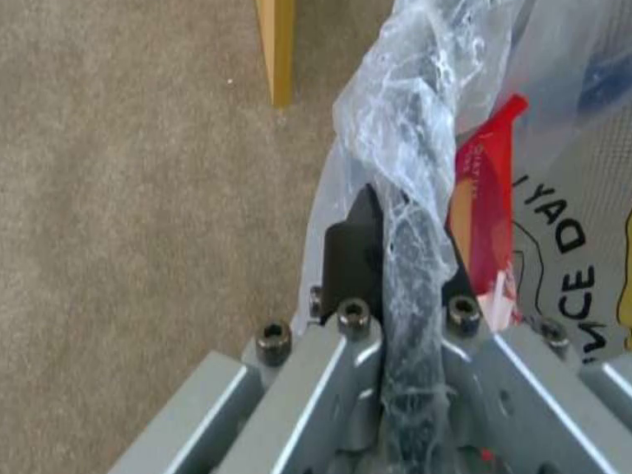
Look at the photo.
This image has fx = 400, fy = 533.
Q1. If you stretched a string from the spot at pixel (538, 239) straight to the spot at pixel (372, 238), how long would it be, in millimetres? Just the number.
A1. 173

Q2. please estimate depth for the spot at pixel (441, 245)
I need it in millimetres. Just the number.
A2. 107

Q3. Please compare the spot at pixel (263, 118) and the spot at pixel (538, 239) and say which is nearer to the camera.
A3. spot at pixel (538, 239)

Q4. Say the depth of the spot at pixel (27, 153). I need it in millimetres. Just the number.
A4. 528

